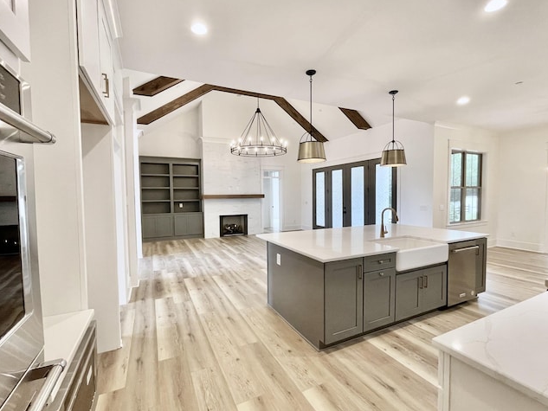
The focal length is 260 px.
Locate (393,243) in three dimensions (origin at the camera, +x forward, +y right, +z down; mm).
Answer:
(3172, 1467, 467)

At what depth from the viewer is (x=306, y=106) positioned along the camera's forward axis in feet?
24.9

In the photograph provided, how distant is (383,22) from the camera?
2.21 m

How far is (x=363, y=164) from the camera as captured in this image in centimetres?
717

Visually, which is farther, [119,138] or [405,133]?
[405,133]

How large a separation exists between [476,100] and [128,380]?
5.72 meters

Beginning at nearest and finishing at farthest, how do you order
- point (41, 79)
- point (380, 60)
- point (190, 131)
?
point (41, 79) → point (380, 60) → point (190, 131)

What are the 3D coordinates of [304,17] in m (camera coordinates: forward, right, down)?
(2.16, 0.25, -1.57)

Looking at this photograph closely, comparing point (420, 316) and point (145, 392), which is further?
point (420, 316)

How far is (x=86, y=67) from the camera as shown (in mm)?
1370

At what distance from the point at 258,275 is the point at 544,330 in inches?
147

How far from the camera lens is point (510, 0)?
1956mm

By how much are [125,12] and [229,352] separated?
2975 millimetres

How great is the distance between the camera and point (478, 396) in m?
0.79

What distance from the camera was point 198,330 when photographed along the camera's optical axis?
2.65m

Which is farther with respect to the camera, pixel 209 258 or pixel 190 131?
pixel 190 131

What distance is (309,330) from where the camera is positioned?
2.38 meters

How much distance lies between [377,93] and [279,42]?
2024 millimetres

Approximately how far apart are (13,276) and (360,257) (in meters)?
2.20

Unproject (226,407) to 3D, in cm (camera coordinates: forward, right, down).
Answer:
(168, -31, 131)

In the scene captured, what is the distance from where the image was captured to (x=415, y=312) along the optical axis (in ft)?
8.95

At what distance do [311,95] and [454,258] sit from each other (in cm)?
286

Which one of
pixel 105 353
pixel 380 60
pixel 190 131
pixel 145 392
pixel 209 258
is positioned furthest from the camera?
pixel 190 131
